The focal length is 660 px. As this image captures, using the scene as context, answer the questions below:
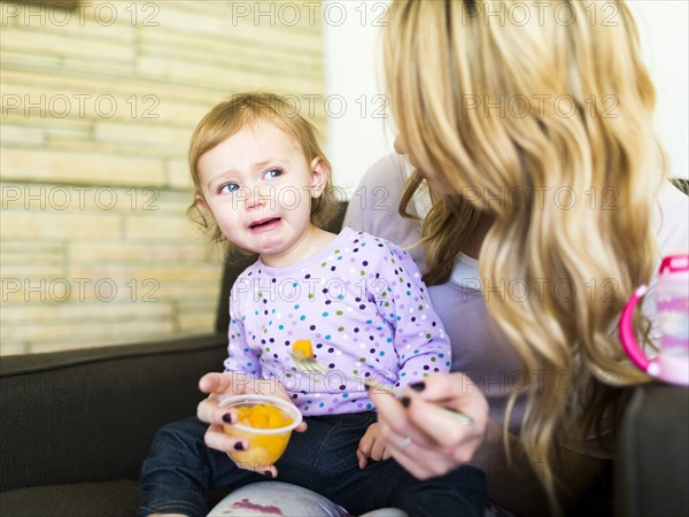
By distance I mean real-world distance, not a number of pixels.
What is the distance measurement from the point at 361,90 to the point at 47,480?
1278 millimetres

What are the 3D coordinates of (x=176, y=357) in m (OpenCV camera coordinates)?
(-0.34, 0.20, 1.35)

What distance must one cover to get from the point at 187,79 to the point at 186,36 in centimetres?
12

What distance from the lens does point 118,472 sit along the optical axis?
1.25m

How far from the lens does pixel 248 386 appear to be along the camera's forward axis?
3.34 feet

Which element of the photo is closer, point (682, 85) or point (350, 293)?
point (350, 293)

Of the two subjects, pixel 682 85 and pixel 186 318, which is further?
pixel 186 318

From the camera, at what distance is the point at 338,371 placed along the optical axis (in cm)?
99

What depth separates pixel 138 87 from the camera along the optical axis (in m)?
1.72

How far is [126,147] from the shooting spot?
1718mm

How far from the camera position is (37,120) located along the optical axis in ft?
5.26

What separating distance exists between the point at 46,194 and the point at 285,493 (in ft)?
3.59

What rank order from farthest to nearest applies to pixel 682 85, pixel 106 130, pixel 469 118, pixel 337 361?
pixel 106 130 > pixel 682 85 > pixel 337 361 > pixel 469 118

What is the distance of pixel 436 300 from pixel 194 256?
3.16ft

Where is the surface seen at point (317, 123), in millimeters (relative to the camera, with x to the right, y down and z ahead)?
(-80, -402, 1979)

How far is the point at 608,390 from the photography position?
2.79ft

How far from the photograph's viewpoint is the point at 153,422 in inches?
51.2

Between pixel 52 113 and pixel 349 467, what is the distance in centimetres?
118

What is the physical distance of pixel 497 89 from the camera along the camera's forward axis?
0.78 metres

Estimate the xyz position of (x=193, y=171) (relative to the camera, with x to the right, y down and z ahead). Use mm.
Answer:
(-252, -145, 1107)

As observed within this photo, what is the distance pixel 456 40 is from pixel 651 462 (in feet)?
1.62

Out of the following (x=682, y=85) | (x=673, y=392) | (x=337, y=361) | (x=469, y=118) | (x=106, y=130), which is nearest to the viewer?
(x=673, y=392)
